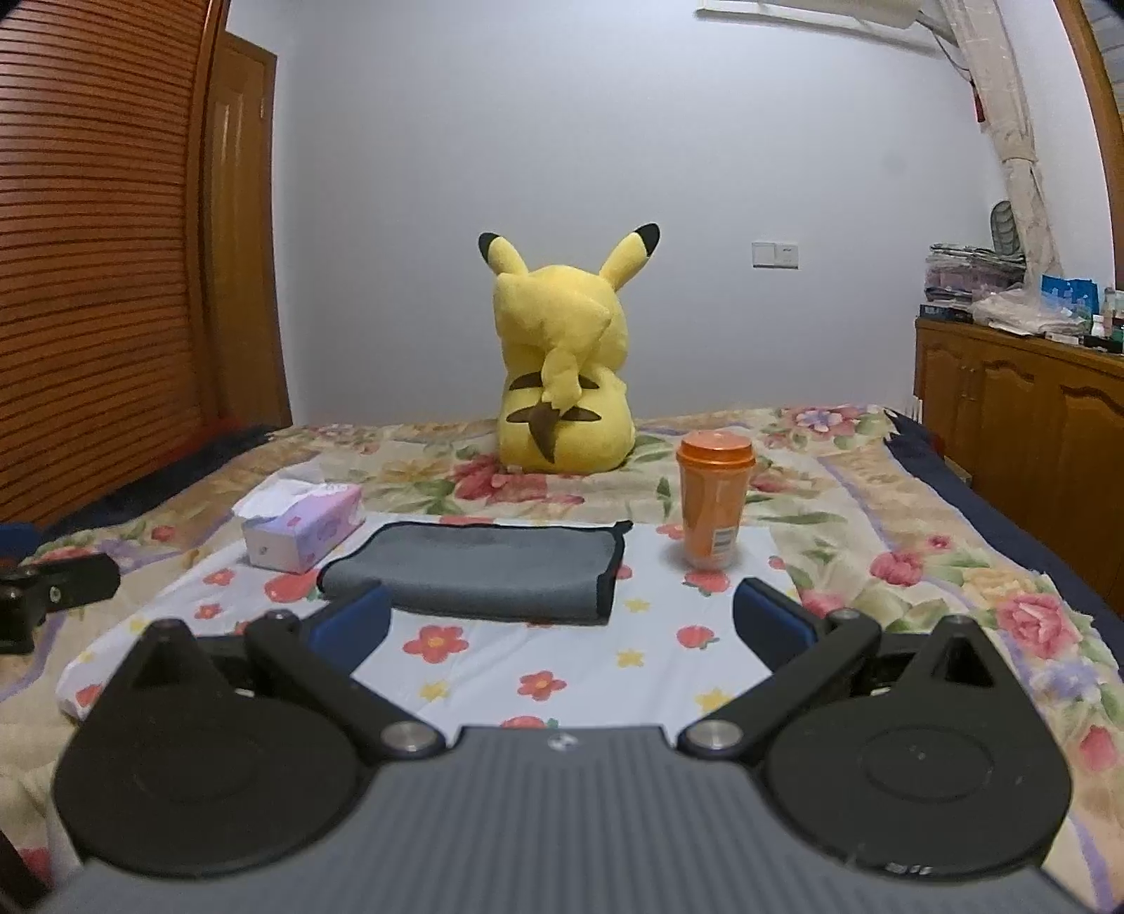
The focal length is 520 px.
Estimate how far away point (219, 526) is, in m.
0.673
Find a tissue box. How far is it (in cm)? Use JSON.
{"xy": [294, 541], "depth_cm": 52.1}
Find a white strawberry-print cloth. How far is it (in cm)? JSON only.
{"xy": [669, 658], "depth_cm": 39.7}
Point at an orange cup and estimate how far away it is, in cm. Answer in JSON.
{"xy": [716, 461], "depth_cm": 48.9}
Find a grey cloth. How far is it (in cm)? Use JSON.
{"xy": [478, 569], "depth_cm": 51.8}
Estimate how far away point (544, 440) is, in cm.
83.6
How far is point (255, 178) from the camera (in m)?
1.617
